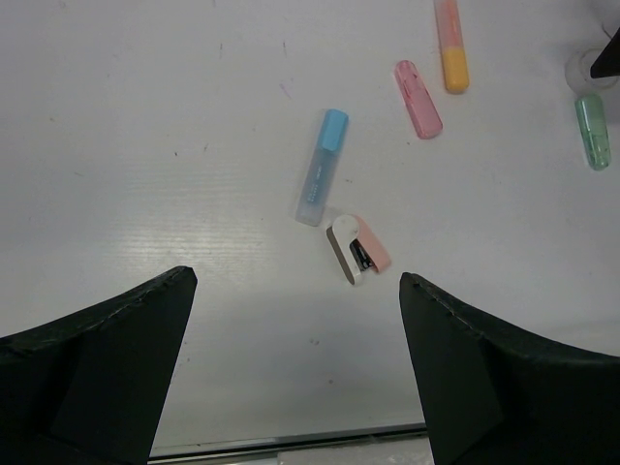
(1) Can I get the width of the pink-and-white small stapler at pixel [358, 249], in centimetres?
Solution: Approximately 4 cm.
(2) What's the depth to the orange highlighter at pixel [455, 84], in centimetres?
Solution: Approximately 39 cm.
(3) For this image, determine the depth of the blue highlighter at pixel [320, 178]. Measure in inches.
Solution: Approximately 14 in.
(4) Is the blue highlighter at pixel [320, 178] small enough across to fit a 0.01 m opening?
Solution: No.
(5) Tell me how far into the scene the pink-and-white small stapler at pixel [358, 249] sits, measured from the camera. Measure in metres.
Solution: Approximately 0.35 m.
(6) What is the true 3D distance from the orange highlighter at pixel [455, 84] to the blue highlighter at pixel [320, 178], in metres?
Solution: Approximately 0.18 m.
